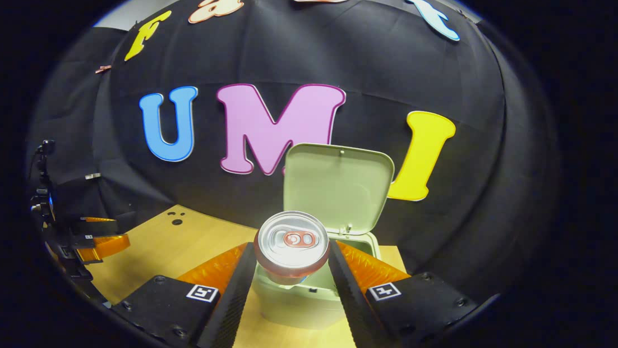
deeper of the spot at (229,40) and the can seen at (290,239) - the spot at (229,40)
extra camera distance the spot at (170,221) compared to the spot at (349,91) - 0.235m
camera range to the spot at (407,145) - 0.418m
Euclidean distance the spot at (238,137) to the can seen at (290,239) - 0.429m
farther from viewpoint the spot at (142,163) vs the spot at (238,137) - the spot at (142,163)
spatial distance the spot at (407,145) to the spot at (295,113) - 0.303m
camera depth of the spot at (295,113) - 0.420m
